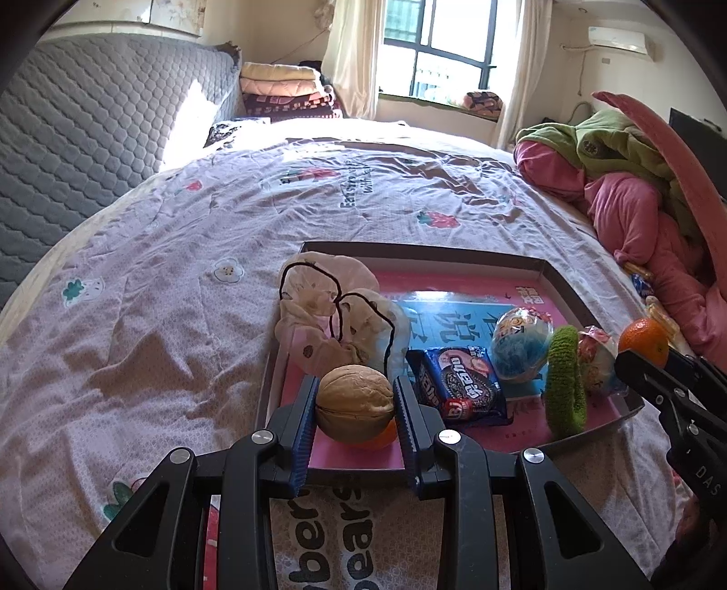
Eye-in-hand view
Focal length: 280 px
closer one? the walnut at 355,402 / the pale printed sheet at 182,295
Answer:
The walnut
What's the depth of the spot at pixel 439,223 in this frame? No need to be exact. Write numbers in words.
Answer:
Four hundred seven millimetres
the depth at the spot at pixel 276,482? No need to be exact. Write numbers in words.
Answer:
Sixty-four millimetres
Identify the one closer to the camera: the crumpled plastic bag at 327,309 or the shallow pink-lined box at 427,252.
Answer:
The crumpled plastic bag
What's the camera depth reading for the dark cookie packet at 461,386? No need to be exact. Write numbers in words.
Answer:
One hundred sixty-four millimetres
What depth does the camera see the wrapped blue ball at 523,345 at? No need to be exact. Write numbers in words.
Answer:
One hundred sixty-eight millimetres
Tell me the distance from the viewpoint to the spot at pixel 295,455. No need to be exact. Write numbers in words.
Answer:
Seventy-four millimetres
